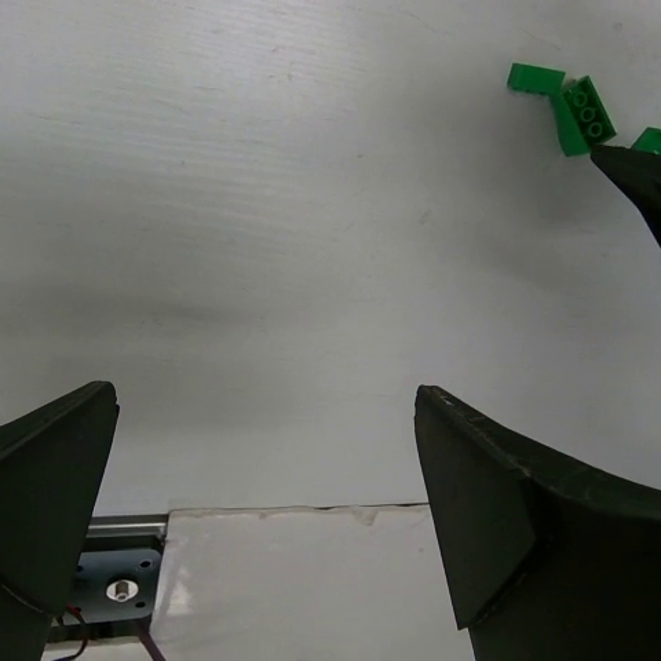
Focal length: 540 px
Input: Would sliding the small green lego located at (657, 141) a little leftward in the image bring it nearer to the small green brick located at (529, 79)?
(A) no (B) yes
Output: (B)
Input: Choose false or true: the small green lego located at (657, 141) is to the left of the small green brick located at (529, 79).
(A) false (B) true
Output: (A)
